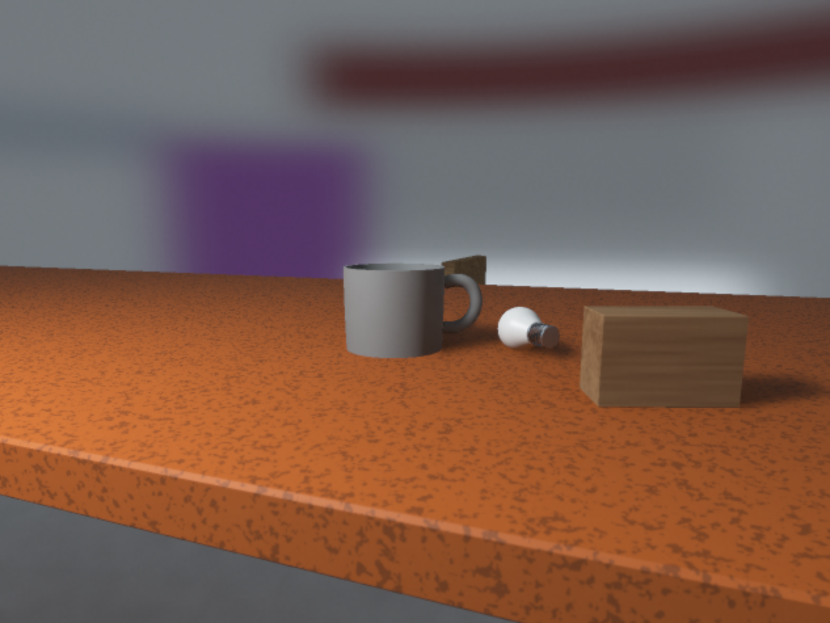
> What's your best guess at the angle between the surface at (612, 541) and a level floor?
About 0 deg
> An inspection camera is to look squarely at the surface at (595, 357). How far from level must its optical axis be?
About 0 deg
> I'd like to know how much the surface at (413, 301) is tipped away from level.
About 89 deg
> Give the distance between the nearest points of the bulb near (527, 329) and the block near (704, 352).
About 7.0 cm
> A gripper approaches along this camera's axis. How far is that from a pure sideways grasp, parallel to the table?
About 8 deg
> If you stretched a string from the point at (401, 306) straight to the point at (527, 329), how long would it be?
About 9.3 cm
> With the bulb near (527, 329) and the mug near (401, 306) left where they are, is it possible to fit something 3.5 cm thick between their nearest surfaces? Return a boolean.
False
